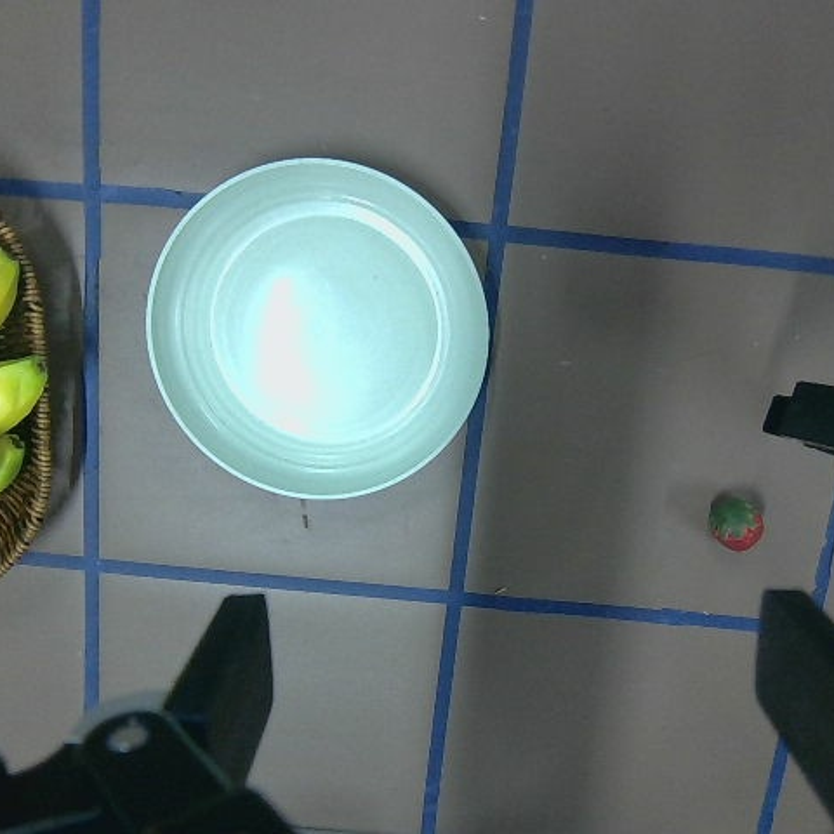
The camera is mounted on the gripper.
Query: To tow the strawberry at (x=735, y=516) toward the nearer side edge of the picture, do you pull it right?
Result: Yes
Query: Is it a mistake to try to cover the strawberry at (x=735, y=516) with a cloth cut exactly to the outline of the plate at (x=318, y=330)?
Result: No
